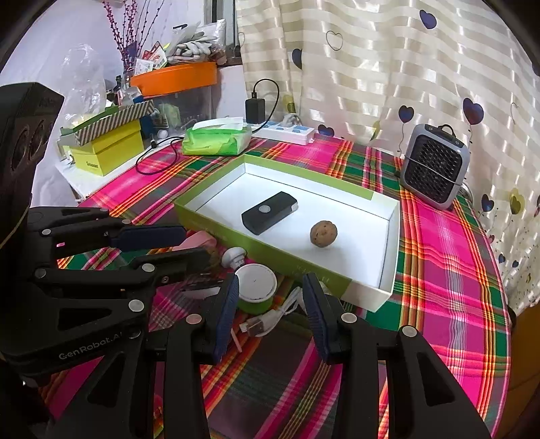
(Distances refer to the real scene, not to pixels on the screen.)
Tell me the distance between point column 381, row 243 and point column 374, row 164. 25 cm
please estimate depth for point column 150, row 217 26 cm
I need to know if point column 158, row 309 is closer than 40 cm to the camera. (Y/N) Y
How far off is point column 408, row 118 from whoever took this picture? 36 cm
Find the distance between point column 374, row 164 and the camera. 40 cm
Tell me how far into the scene point column 415, row 170 sits, measured from the camera. 29 cm
I need to know: is point column 381, row 243 over 40 cm from the camera? (Y/N) N
